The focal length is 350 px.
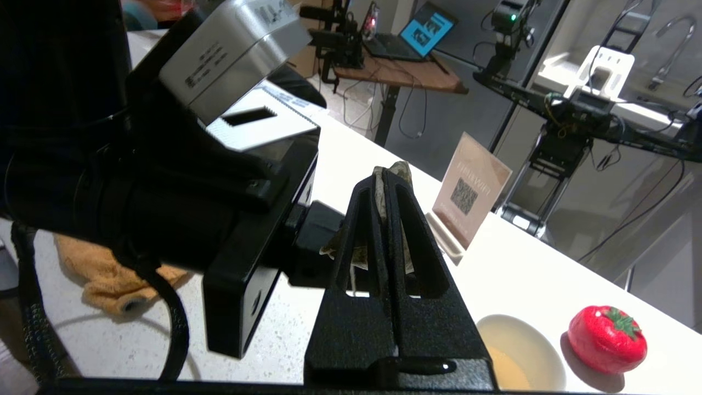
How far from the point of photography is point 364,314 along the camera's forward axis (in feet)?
0.253

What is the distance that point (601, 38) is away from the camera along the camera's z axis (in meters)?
1.631

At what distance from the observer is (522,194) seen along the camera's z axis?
166.7cm

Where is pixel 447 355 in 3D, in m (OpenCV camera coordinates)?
(0.019, 0.031, 0.069)

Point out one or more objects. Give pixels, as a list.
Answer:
- tea bag (397, 170)

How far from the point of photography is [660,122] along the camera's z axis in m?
1.113

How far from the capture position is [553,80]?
1.440 metres

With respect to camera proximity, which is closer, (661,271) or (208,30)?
(208,30)

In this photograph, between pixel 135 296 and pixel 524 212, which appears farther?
pixel 524 212

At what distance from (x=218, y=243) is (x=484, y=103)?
1.604 meters

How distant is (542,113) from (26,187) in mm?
1368

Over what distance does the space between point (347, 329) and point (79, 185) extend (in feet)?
0.509

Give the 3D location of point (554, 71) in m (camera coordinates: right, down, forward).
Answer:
(0.874, -0.552, 1.512)

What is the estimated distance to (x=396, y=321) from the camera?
0.077 m

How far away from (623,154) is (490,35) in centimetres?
70.8

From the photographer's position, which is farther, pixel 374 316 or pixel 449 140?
pixel 449 140

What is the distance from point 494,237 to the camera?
0.604 metres

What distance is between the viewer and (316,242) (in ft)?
0.557
